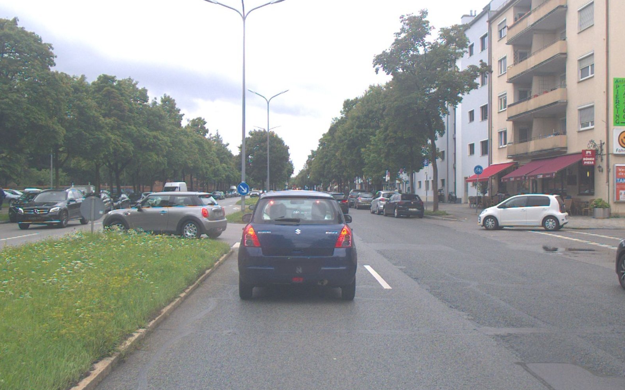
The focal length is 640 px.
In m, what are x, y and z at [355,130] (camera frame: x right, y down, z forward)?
(4.29, -6.15, 63.61)

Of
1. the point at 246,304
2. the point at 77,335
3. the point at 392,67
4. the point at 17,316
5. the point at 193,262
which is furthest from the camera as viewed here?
the point at 392,67

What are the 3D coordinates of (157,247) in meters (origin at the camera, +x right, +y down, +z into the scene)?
(-3.08, 0.99, 12.63)

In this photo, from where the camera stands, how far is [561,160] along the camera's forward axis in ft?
122

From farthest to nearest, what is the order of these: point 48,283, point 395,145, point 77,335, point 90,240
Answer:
point 395,145 → point 90,240 → point 48,283 → point 77,335

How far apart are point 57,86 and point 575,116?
99.2 feet

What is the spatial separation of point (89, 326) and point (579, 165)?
3601cm

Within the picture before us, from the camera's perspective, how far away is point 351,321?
7580 mm

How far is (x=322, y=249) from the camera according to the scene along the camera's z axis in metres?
8.62

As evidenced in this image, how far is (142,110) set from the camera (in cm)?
6346

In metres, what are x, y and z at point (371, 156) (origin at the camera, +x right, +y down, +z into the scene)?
(5.36, -3.33, 57.59)

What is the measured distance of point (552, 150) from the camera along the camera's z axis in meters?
39.3

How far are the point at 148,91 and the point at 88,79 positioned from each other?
51.6 feet

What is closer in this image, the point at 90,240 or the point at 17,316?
the point at 17,316

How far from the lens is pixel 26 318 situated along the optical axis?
639 centimetres

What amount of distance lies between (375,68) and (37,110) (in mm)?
20148

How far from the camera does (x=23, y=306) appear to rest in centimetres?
666

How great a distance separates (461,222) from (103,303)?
2717cm

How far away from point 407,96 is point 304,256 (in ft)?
99.3

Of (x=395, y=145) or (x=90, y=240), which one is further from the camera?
(x=395, y=145)

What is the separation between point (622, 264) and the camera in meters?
10.9

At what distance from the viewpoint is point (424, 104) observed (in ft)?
122

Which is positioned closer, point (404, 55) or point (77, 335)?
point (77, 335)
